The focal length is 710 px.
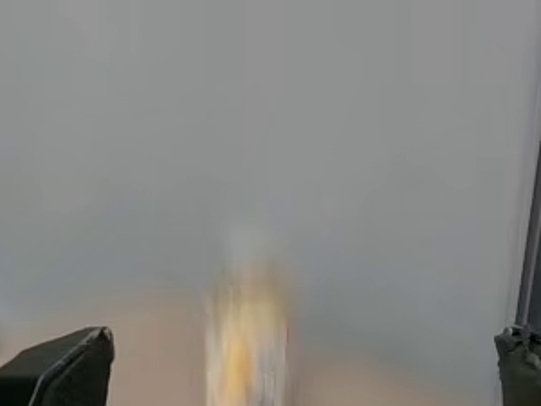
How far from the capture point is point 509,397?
0.097 metres

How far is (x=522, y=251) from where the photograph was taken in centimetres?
77.3

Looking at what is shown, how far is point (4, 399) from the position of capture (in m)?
0.071

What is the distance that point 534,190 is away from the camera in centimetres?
74.9

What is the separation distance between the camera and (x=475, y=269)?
808mm

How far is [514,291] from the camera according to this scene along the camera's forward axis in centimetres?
78.6

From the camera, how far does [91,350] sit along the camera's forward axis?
9.0 centimetres
